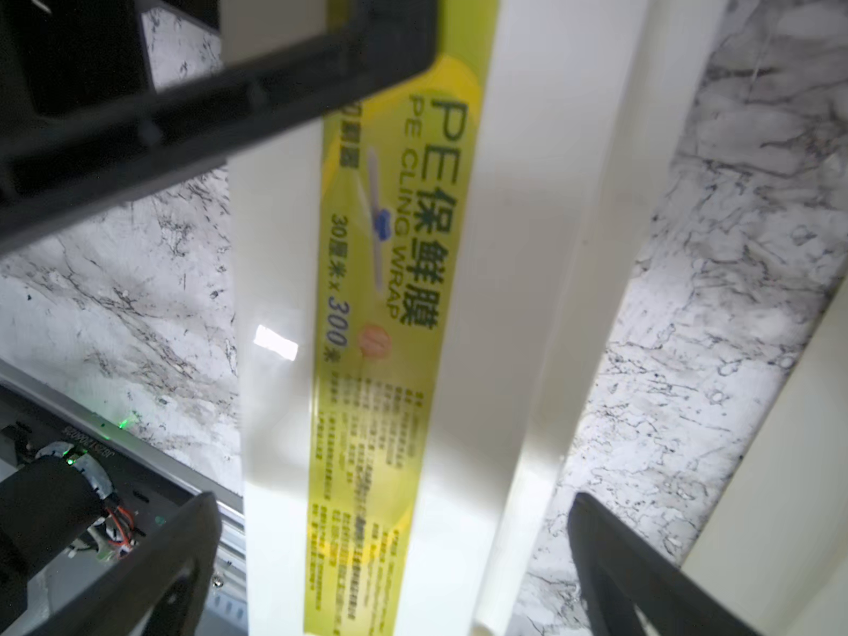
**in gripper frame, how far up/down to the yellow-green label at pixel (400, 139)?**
up 85 millimetres

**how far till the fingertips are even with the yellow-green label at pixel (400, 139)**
approximately 9 millimetres

